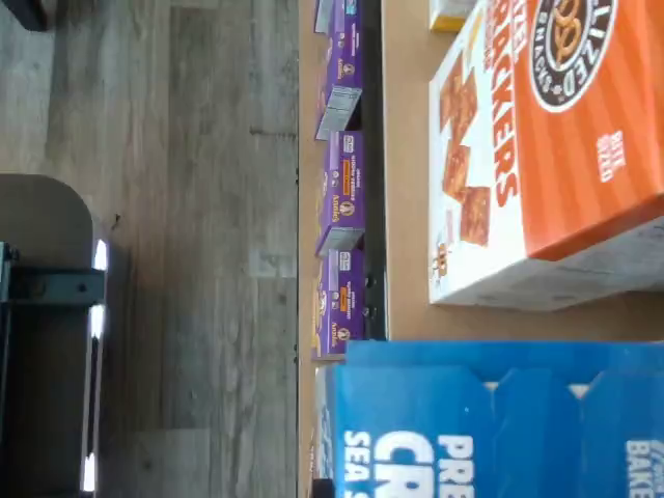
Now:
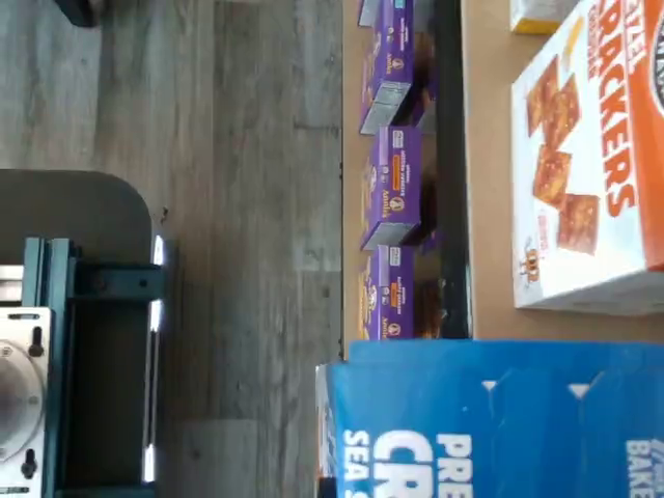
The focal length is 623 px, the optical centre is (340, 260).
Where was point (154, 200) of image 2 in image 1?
[105, 206]
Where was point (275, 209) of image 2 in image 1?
[231, 215]
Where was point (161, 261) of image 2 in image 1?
[104, 266]
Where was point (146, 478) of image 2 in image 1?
[86, 487]
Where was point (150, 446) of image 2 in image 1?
[92, 454]
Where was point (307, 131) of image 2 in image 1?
[264, 136]
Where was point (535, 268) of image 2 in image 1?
[444, 262]
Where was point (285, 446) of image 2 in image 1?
[239, 455]
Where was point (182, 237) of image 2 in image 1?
[134, 243]
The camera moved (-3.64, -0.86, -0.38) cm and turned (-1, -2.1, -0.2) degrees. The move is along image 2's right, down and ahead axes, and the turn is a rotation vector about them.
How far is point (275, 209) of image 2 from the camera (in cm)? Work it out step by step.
Same point in image 1: (231, 215)
Lens distortion: small
Without the rotation = (231, 215) rotated by (1, 2.1, 0.2) degrees = (254, 204)
Disparity in x = 254 − 275 = -21 px
Pixels from centre = 254 − 340 = -86 px
Depth = (focal length × move right − pixels from centre × move ahead) ÷ disparity = (623 × (-3.64) − (-86) × (-0.38)) ÷ (-21) = (-2267.72 − 32.68) ÷ (-21) = -2300.4 ÷ (-21) = 109.5 cm
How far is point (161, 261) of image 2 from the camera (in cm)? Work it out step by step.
Same point in image 1: (104, 266)
Lens distortion: small
Without the rotation = (104, 266) rotated by (1, 2.1, 0.2) degrees = (130, 254)
Disparity in x = 130 − 161 = -31 px
Pixels from centre = 130 − 340 = -210 px
Depth = (focal length × move right − pixels from centre × move ahead) ÷ disparity = (623 × (-3.64) − (-210) × (-0.38)) ÷ (-31) = (-2267.72 − 79.8) ÷ (-31) = -2347.52 ÷ (-31) = 75.7 cm
